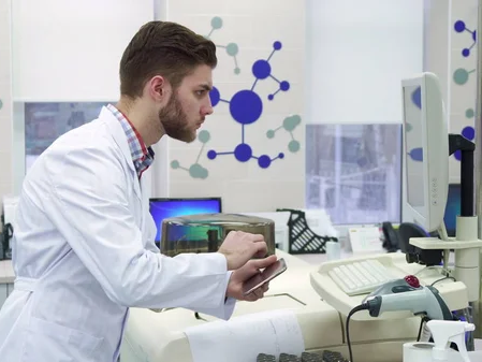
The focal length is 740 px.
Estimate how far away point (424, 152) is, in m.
1.819
